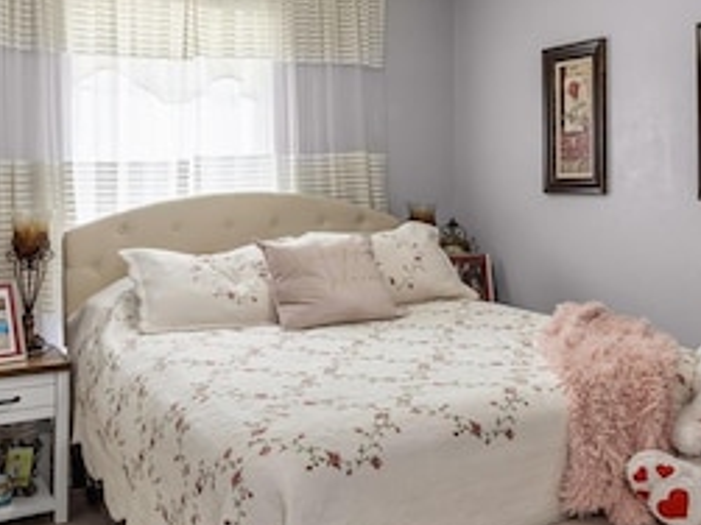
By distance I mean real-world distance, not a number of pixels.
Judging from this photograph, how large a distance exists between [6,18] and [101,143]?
62 cm

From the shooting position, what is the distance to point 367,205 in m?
4.45

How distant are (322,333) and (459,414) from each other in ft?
3.69

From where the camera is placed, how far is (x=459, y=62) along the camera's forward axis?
4683 millimetres

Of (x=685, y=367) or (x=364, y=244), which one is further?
(x=364, y=244)

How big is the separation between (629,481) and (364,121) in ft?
8.57

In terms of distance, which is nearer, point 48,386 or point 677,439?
point 677,439

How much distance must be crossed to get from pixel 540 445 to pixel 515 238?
2.21m

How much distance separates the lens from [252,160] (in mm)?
4190

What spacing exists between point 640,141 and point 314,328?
1.57 m

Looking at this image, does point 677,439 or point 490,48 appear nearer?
point 677,439

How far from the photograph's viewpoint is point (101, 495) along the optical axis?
11.7 feet

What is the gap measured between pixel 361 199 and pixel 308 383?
198 cm

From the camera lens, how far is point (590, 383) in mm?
2390

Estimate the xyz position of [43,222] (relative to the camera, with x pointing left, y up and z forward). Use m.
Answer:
(1.24, 0.18, 3.71)

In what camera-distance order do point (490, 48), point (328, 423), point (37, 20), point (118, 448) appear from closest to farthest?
point (328, 423) < point (118, 448) < point (37, 20) < point (490, 48)

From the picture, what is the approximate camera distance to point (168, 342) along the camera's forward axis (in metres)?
3.20

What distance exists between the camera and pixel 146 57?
387 cm

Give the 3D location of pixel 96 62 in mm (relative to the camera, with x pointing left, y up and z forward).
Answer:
(1081, 870, 3821)

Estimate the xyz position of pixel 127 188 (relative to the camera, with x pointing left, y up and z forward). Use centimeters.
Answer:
(96, 34, 392)

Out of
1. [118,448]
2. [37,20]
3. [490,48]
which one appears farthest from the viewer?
[490,48]

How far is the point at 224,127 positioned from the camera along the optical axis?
4.12 metres

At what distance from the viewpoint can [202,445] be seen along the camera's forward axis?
2.27 metres
